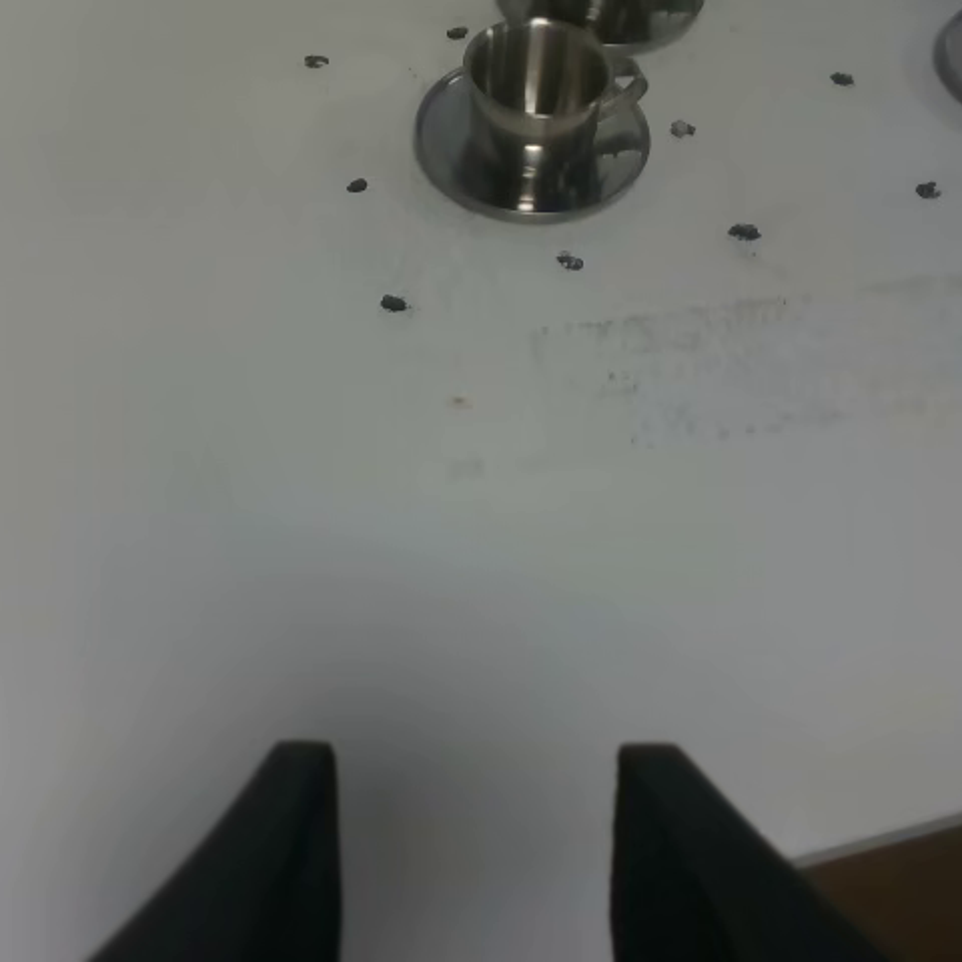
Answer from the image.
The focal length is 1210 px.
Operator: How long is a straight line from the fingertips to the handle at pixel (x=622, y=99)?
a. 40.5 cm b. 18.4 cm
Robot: a
